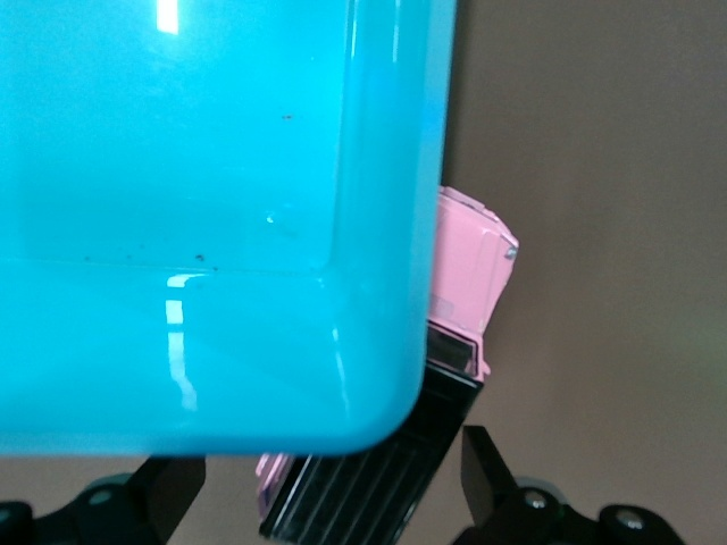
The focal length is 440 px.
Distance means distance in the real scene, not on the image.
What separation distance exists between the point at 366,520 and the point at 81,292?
0.115 meters

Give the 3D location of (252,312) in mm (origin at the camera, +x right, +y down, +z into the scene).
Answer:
(-37, 12, 142)

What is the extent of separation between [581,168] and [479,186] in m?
0.040

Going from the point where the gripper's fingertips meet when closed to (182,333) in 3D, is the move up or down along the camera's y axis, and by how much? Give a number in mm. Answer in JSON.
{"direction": "up", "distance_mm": 43}

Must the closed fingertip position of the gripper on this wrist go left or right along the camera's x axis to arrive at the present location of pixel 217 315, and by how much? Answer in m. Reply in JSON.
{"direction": "left", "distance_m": 0.036}

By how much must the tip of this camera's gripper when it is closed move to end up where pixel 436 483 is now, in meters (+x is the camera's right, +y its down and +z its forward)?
(0.041, 0.029, 0.021)

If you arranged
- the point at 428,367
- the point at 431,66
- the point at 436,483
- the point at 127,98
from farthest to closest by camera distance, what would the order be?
the point at 436,483
the point at 127,98
the point at 428,367
the point at 431,66

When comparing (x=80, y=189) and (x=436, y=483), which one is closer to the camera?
(x=80, y=189)

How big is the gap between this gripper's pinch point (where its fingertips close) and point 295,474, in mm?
38

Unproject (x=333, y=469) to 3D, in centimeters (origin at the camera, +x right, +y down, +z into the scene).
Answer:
(-1.0, 5.6, 12.6)

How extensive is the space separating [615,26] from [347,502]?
0.185 meters

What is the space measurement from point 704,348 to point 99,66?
258 mm

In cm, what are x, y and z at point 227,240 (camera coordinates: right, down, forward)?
(-4.9, -1.2, 15.6)

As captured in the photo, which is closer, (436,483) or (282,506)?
(282,506)

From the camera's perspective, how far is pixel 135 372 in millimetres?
108

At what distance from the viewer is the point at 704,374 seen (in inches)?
7.53

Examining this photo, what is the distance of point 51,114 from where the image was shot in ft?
0.466

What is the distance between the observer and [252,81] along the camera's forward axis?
147 millimetres

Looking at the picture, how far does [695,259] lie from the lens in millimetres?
179

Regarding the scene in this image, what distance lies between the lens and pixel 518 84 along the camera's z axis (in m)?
0.156

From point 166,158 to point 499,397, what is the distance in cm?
15.7

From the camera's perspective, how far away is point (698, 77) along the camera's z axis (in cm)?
16.4

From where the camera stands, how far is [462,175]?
0.527 feet

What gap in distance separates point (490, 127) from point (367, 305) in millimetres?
82

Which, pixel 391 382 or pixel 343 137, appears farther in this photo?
pixel 343 137

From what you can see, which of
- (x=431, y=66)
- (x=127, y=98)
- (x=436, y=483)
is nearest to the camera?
(x=431, y=66)

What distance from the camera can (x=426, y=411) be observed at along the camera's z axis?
12.5cm
